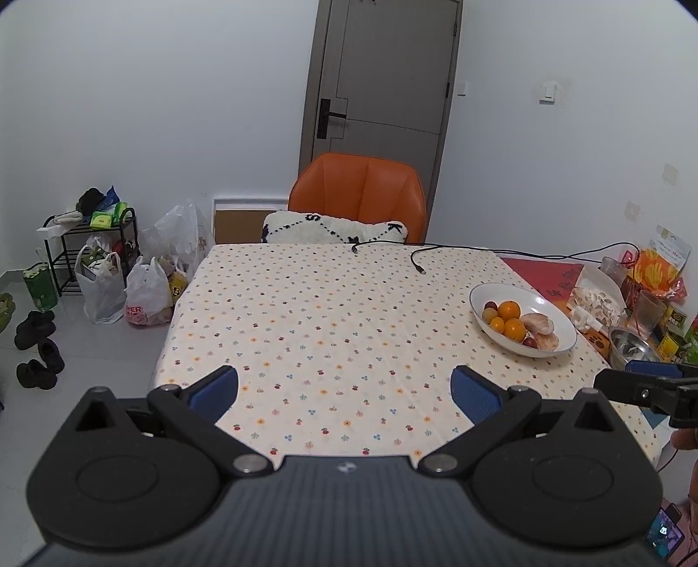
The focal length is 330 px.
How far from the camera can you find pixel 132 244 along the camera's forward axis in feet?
5.229

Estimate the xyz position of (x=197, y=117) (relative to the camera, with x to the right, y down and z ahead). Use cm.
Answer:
(-81.7, -95.6, 146.1)

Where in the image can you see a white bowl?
(554,345)

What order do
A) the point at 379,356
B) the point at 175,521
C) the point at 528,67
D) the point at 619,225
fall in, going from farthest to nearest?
the point at 528,67 → the point at 619,225 → the point at 379,356 → the point at 175,521

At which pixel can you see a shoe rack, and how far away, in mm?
[86, 230], 1383 mm

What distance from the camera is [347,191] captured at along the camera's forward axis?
1.121m

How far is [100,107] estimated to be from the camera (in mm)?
1230

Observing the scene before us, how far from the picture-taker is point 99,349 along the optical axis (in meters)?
1.267

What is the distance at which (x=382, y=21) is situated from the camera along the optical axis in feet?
4.518

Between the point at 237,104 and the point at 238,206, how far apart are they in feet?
1.923

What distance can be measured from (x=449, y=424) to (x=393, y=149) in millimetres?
1801

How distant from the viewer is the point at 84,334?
4.341ft

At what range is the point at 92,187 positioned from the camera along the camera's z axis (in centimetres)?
144.7

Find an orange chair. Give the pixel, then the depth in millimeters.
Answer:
[358,196], 1132 millimeters

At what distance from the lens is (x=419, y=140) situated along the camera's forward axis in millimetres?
1812

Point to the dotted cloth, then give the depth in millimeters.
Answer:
(332,314), 490 millimeters

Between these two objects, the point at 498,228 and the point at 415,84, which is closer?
the point at 498,228

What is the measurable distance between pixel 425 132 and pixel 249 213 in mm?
1163

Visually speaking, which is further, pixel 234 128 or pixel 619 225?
pixel 234 128

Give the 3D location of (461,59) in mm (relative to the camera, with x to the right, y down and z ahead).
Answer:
(703, -1413, 1521)

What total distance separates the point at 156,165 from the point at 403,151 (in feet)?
4.834
